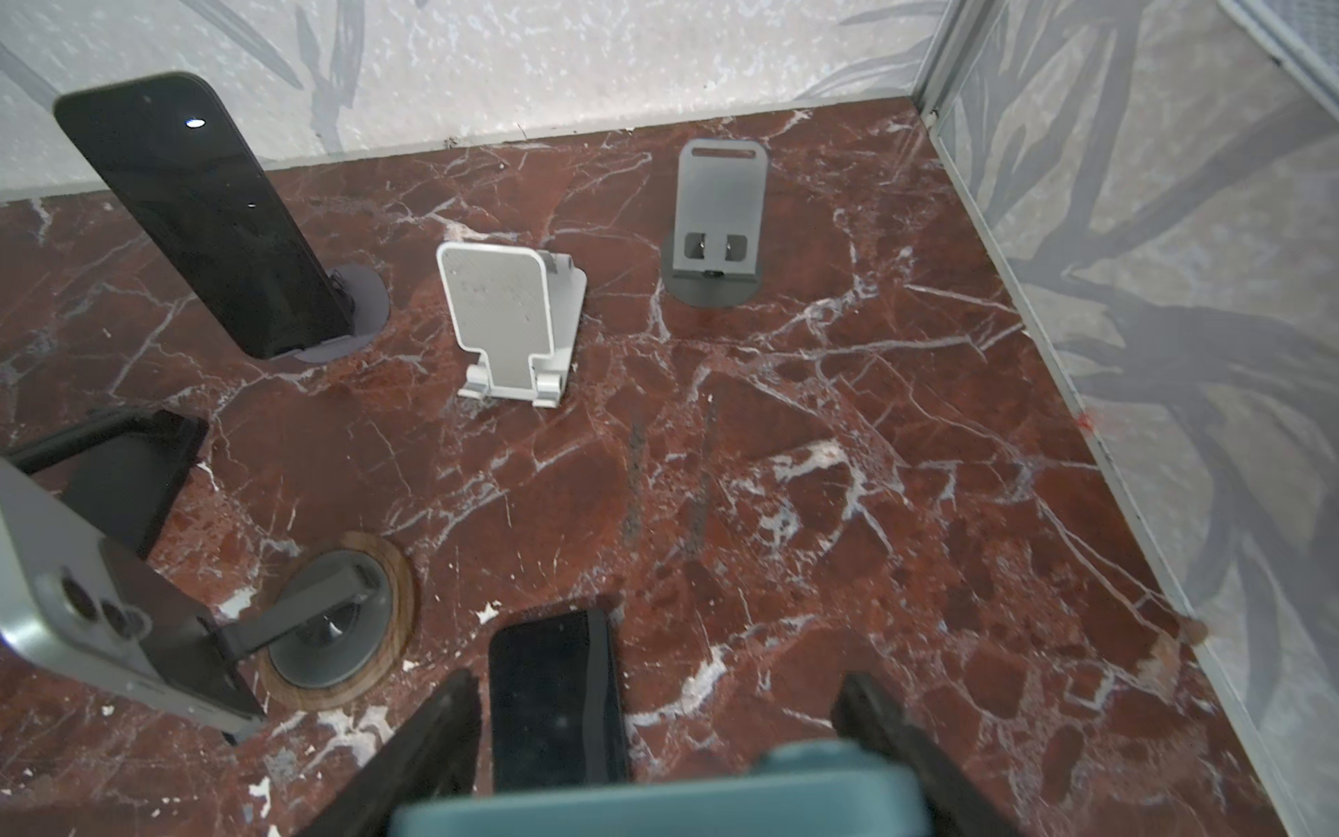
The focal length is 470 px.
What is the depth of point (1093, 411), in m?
0.370
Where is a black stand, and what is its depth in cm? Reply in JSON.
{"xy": [141, 446], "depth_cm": 32.8}
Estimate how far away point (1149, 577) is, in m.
0.285
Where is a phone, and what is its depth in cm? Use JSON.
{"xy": [150, 129], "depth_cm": 24.3}
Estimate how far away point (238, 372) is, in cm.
35.7
